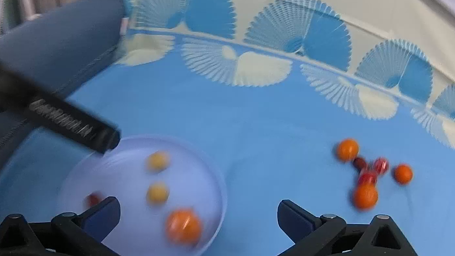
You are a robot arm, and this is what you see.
the pale blue plate camera range: 313 millimetres
the orange fruit grasp width: 40 millimetres
range the pale blue plate at x=201, y=172 to the orange fruit at x=183, y=226: 88 millimetres
